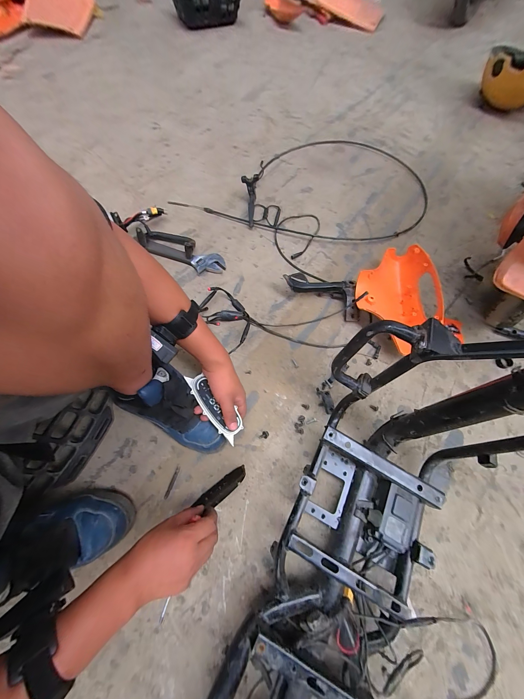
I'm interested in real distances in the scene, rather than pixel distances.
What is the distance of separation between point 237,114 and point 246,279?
0.722m

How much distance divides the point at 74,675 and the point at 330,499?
1.312ft

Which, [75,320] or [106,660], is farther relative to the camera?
[106,660]

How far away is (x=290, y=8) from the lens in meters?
1.056

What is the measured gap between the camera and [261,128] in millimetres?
855

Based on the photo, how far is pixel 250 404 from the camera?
521 mm

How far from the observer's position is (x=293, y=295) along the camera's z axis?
24.48 inches

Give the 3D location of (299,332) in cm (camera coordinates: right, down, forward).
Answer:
(9.4, -4.3, 59.0)

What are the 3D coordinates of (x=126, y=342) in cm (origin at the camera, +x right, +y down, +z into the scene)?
(-11.9, -0.6, 20.7)

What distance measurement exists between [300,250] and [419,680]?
0.875 m

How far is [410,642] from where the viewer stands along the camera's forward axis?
0.394 m

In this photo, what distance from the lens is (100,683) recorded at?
0.362m

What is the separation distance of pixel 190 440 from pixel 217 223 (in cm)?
59.5

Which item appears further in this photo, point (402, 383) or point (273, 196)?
point (273, 196)

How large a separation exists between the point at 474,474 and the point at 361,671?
38.8 centimetres

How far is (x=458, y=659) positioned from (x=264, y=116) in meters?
1.515

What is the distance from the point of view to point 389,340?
591 millimetres

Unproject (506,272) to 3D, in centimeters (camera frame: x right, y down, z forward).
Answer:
(42.8, -13.4, 41.5)

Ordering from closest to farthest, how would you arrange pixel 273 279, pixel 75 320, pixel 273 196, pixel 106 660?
pixel 75 320
pixel 106 660
pixel 273 279
pixel 273 196

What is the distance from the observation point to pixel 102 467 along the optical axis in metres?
0.465

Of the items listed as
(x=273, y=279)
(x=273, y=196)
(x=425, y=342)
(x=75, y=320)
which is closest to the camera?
(x=75, y=320)

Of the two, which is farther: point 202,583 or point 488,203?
point 488,203

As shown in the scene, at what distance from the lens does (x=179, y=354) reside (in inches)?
21.33
